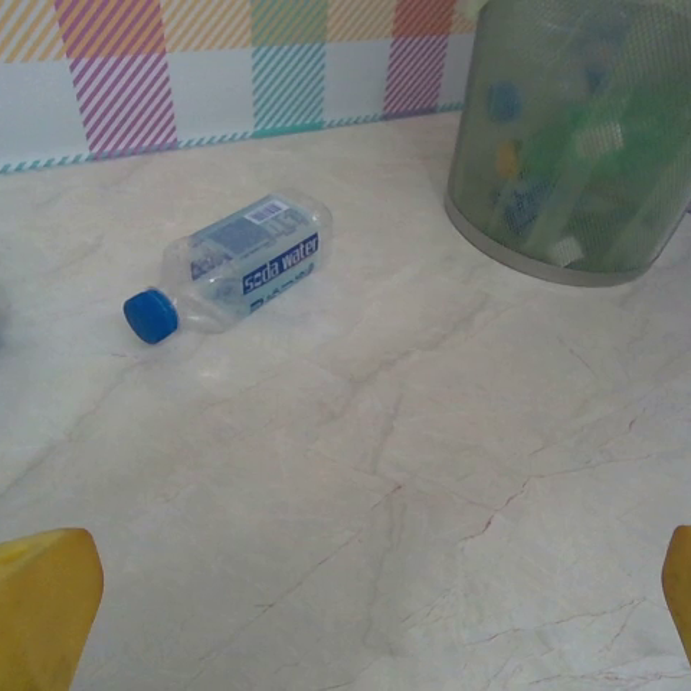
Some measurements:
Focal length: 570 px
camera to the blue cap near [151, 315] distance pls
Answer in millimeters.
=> 346 millimeters.
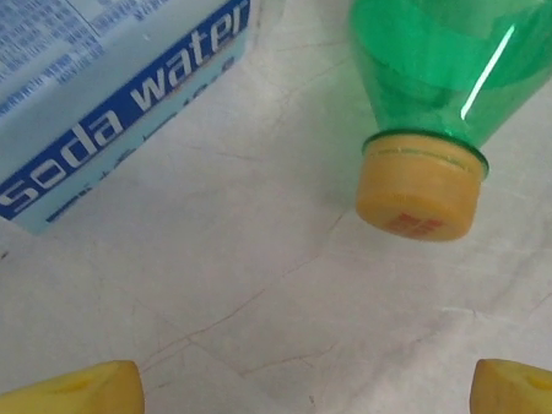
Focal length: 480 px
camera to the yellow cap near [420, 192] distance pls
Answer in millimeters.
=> 111 millimeters.
